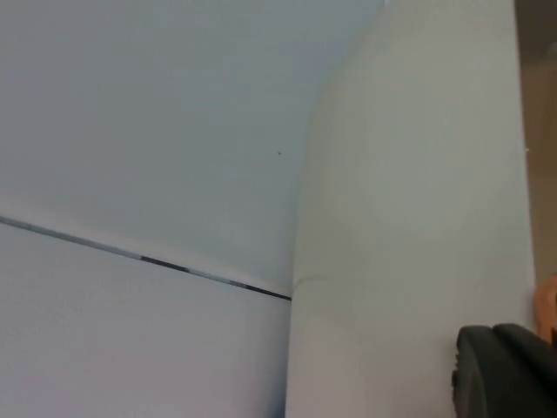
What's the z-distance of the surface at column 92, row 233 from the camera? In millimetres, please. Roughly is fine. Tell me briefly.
Approximately 320 mm.
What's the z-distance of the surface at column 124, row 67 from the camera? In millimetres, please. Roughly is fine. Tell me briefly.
Approximately 314 mm.
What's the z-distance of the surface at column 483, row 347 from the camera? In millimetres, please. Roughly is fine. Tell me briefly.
Approximately 105 mm.
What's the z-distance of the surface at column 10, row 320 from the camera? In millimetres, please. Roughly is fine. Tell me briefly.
Approximately 288 mm.
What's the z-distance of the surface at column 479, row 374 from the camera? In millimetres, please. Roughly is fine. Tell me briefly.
Approximately 98 mm.
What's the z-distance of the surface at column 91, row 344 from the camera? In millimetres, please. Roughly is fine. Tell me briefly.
Approximately 332 mm.
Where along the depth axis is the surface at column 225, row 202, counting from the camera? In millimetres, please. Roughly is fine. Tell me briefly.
407 mm from the camera.
